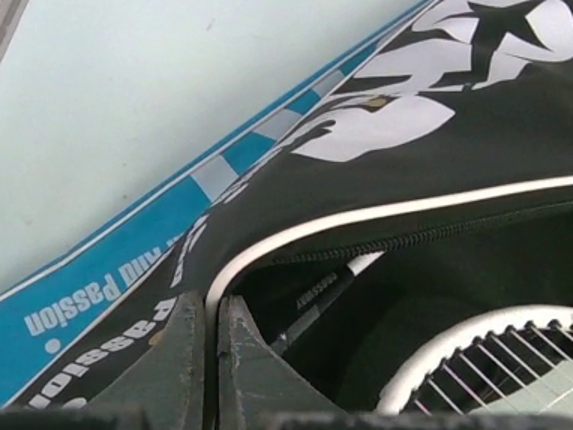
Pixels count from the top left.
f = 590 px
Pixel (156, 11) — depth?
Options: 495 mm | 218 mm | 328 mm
495 mm
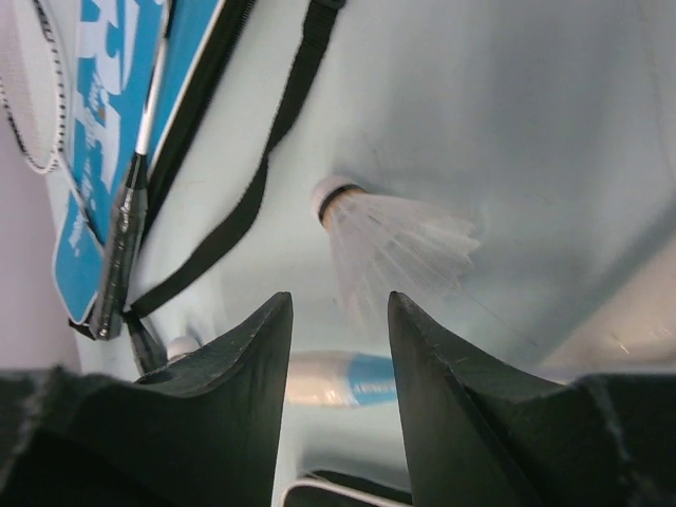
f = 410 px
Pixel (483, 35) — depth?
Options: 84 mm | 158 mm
158 mm
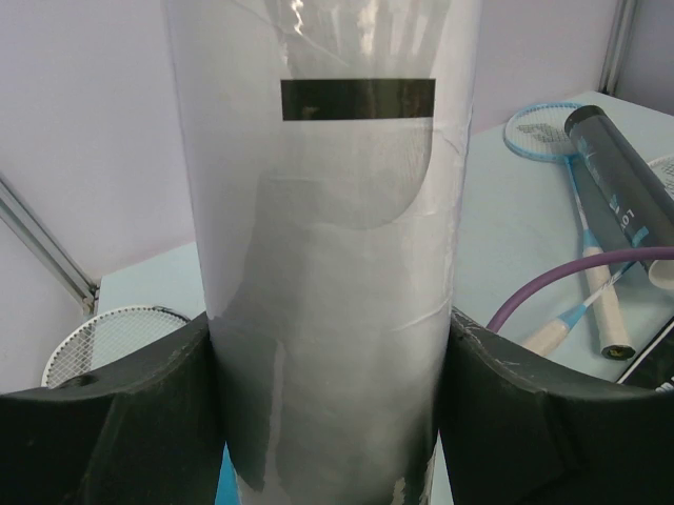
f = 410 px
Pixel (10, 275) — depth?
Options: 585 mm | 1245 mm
585 mm
